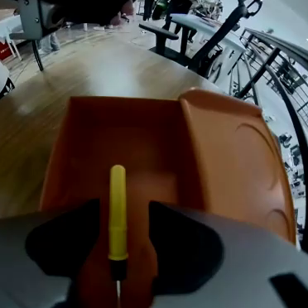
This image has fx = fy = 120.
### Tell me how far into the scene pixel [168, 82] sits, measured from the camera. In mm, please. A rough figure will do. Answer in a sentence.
It's about 224 mm away.

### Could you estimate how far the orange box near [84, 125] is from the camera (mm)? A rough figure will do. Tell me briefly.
Depth: 140 mm.

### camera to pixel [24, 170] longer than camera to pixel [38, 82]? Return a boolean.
False

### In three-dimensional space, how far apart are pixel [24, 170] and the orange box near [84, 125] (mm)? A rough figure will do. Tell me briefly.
Roughly 96 mm.

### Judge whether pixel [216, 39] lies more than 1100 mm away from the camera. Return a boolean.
False

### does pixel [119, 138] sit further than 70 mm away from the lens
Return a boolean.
True

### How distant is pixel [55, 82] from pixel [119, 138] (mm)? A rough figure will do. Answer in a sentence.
I get 173 mm.

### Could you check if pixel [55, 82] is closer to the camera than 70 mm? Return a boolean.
False

